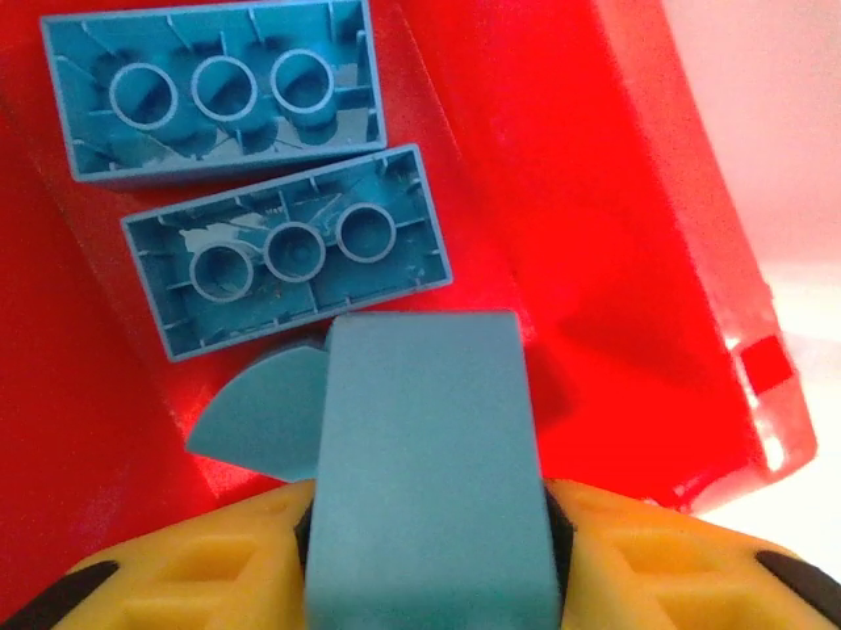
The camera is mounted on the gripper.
### How far are you from the blue brick at (x=421, y=420)? Measure from the fingertips.
approximately 0.026m

